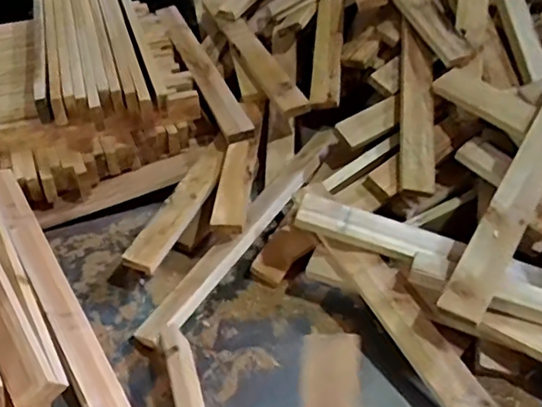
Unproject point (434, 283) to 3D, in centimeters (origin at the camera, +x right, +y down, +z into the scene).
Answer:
(21.1, 10.4, 77.8)

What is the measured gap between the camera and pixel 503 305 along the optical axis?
76.2cm

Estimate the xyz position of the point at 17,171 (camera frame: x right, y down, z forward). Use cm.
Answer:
(-43.6, -5.4, 99.1)

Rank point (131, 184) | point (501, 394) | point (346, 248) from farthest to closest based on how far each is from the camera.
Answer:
1. point (131, 184)
2. point (346, 248)
3. point (501, 394)

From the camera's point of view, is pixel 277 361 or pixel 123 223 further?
pixel 123 223

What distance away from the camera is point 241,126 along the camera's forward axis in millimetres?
1056

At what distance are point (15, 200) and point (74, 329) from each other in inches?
10.69

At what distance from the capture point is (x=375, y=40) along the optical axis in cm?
114.9

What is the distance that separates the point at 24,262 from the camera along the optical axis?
2.692ft

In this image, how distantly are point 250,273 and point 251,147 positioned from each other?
24.6cm

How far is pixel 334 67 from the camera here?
1127 mm

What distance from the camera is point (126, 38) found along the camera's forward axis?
1.153 m

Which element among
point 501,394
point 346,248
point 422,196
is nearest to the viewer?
point 501,394

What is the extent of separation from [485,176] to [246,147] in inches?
15.46

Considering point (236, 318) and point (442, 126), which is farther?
point (442, 126)

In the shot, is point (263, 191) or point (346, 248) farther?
point (263, 191)

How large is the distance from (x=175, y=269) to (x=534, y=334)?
0.517 meters

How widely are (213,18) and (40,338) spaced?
2.939 feet

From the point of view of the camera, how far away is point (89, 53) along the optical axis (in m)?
1.102

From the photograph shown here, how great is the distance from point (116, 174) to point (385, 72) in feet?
1.682

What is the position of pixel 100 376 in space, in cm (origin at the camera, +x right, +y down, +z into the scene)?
(-22.0, 22.3, 74.8)

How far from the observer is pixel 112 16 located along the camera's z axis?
1235mm

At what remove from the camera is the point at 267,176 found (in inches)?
42.74
